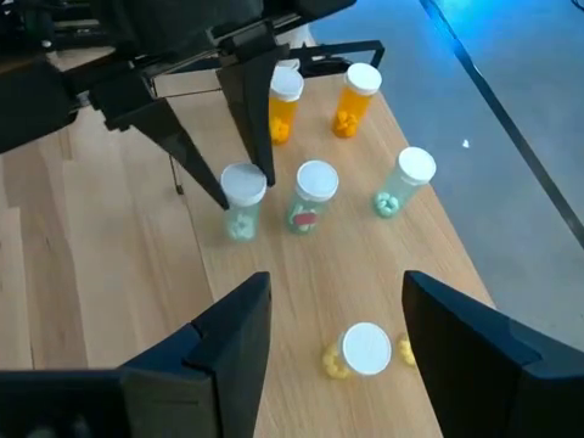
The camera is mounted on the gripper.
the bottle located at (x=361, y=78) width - 1 inch
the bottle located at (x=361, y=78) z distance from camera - 11 inches
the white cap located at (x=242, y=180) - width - 1 inch
